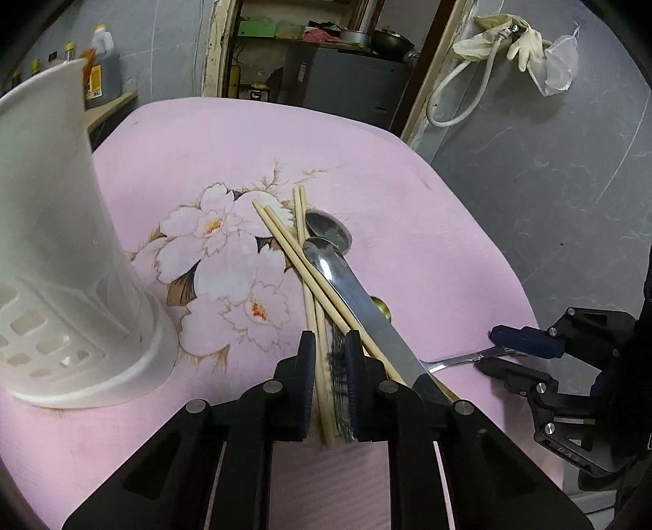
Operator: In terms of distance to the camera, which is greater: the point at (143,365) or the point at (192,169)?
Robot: point at (192,169)
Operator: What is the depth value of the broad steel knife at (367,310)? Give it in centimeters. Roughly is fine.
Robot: 15
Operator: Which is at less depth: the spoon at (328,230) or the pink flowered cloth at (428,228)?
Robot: spoon
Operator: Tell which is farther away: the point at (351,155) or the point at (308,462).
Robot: point at (351,155)
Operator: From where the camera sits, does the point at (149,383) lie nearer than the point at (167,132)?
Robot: Yes.
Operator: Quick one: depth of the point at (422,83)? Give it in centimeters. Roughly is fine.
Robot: 65
